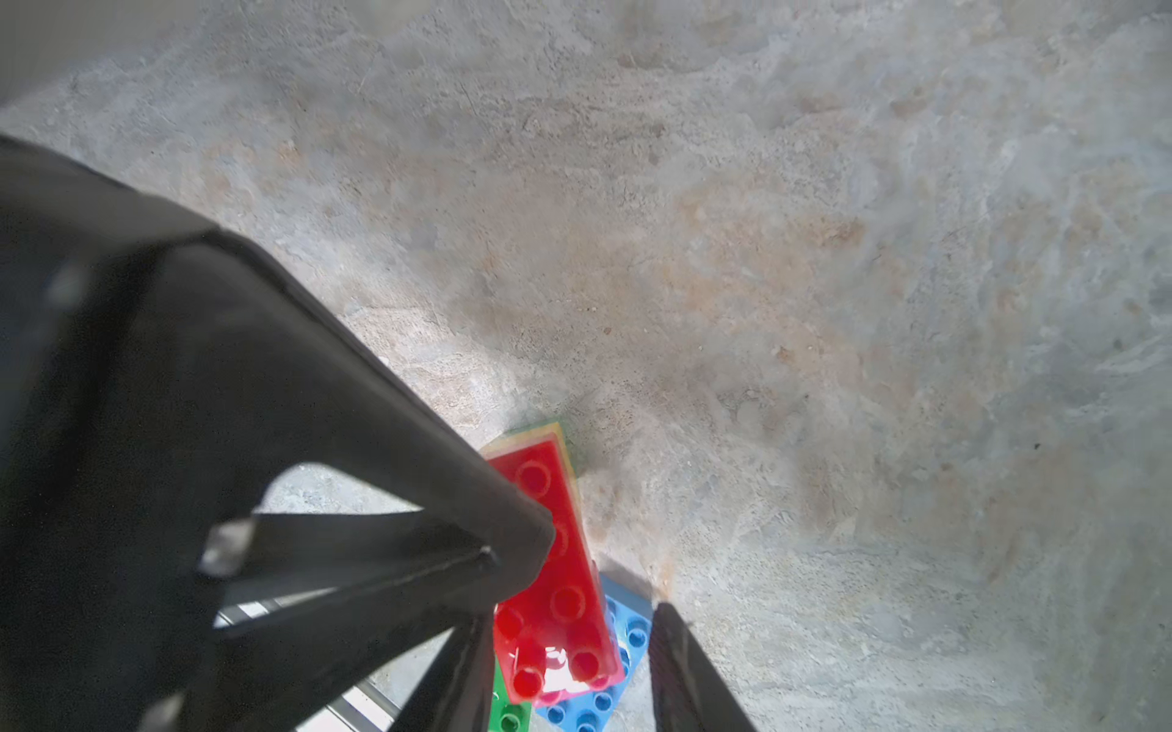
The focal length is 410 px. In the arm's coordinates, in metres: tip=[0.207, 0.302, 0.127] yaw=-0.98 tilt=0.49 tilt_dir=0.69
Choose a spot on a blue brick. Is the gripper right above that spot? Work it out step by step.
Blue brick: pixel (624, 611)
Going straight down, the gripper lands at: (578, 564)
Error right in the picture ≈ 0.020 m
Error up in the picture ≈ -0.047 m
Picture right, in the arm's axes = (cos(yaw), sin(yaw)) = (cos(-0.98), sin(-0.98)) = (0.557, -0.830)
Picture up, in the arm's axes = (-sin(yaw), cos(yaw)) = (0.830, 0.557)
Move = error right × picture right + error up × picture up = 0.020 × (0.557, -0.830) + (-0.047) × (0.830, 0.557) = (-0.028, -0.043) m
Target = tip + move = (0.207, 0.302) + (-0.028, -0.043) = (0.179, 0.259) m
Distance to move = √((-0.028)² + (-0.043)²) = 0.051 m
Lined up (within 0.02 m)? 0.051 ≥ 0.02, so no
